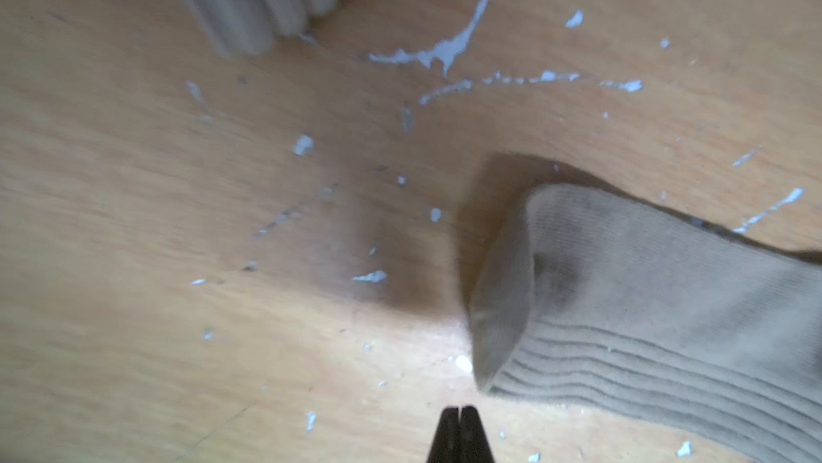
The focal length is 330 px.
the plain tan ribbed sock at (x=637, y=315) left/right from fingers - right: 7 cm
sensor-to-plain tan ribbed sock at (x=637, y=315) distance - 12 cm
